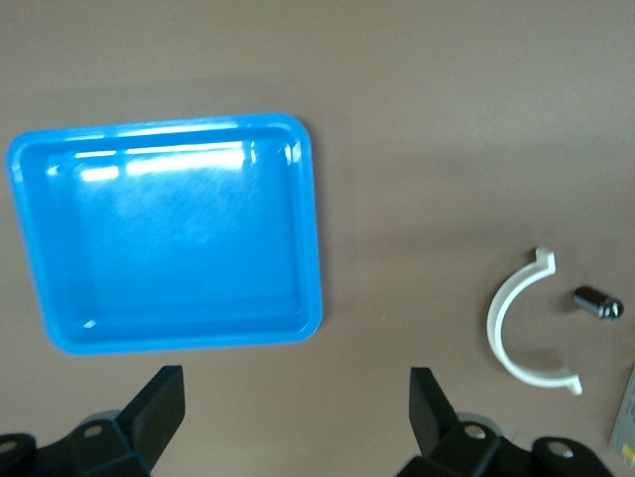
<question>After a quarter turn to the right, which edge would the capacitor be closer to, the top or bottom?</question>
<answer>bottom</answer>
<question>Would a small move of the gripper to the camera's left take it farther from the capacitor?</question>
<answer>yes</answer>
